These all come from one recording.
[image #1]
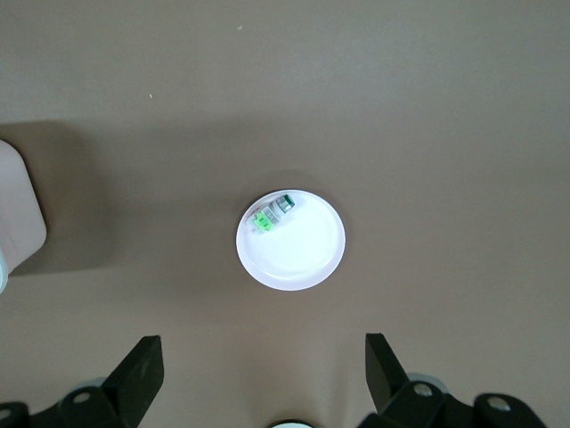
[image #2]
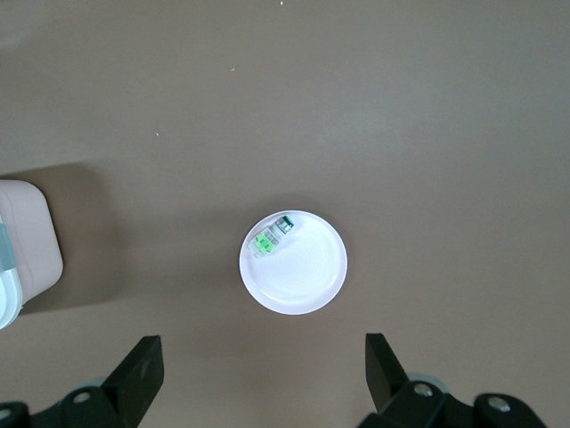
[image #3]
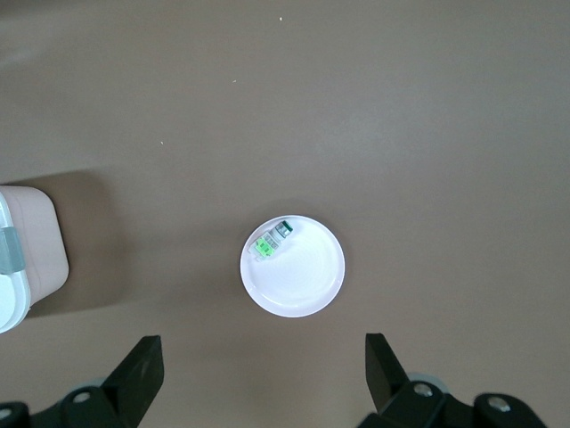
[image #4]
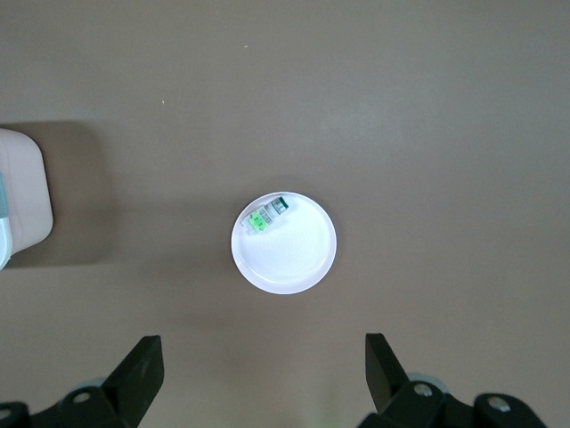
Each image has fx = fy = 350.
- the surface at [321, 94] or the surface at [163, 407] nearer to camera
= surface at [321, 94]
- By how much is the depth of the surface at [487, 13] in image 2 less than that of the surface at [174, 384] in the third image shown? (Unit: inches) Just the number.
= 5.1
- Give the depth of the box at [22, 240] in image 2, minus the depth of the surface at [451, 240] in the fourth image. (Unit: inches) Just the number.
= -3.9
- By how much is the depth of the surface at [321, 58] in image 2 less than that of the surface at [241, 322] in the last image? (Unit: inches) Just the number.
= 3.7
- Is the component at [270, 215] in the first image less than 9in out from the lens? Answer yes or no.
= no
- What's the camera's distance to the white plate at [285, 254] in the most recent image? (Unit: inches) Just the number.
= 24.6
